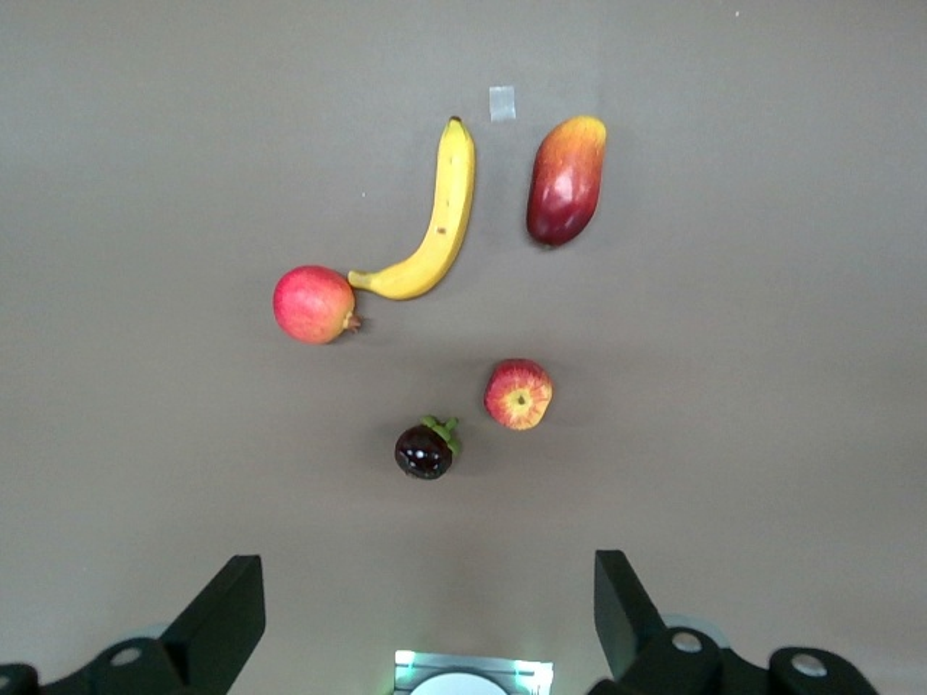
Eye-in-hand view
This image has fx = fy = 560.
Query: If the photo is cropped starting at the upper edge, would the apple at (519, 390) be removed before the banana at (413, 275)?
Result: No.
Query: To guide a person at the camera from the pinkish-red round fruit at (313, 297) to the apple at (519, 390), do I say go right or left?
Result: Right.
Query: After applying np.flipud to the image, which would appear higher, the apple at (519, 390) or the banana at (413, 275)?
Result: The apple.
